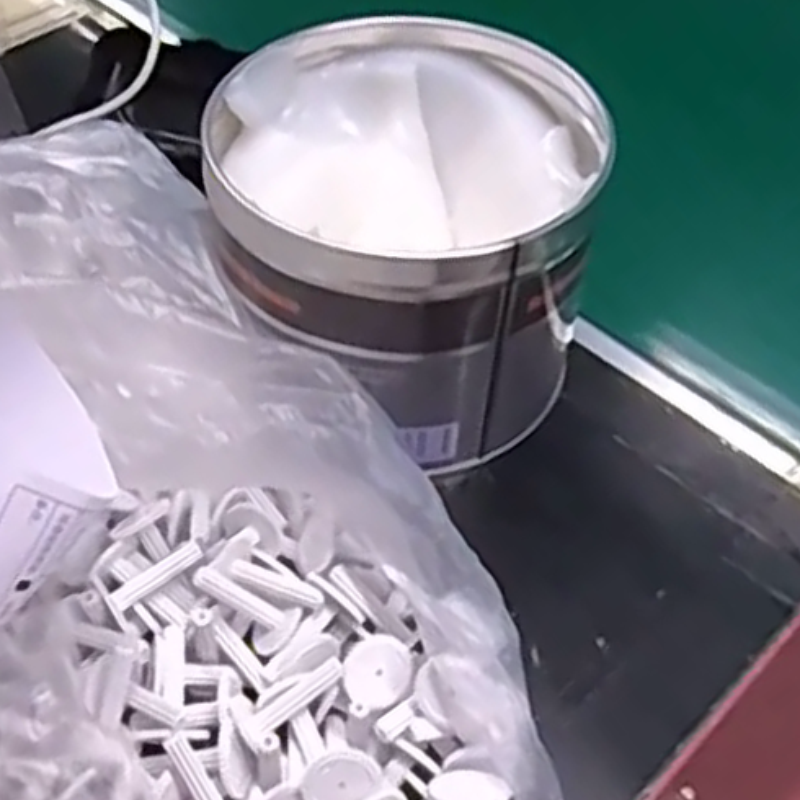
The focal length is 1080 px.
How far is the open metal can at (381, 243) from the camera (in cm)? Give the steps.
Edge pixels: (430, 18), (430, 475)
Physical size ≈ 15.9 cm
Size in pixels = 475 - 18 = 457 px
Distance = focal length · physical size / size in pixels = 1080 · 15.9 / 457 = 37.6 cm
